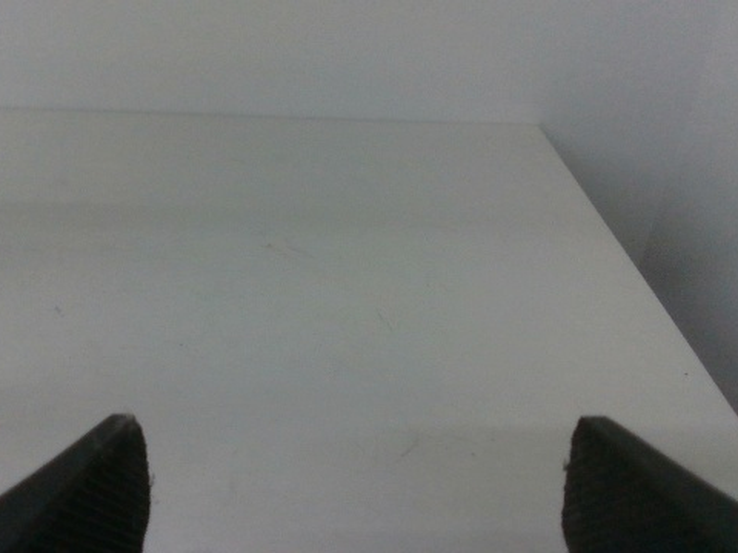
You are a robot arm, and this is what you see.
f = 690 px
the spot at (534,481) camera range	30.9 centimeters
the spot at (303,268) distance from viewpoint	42.2 centimeters
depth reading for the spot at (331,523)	27.9 centimeters
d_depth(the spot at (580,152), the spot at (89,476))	58.8 centimeters
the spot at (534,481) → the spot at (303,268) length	18.5 centimeters
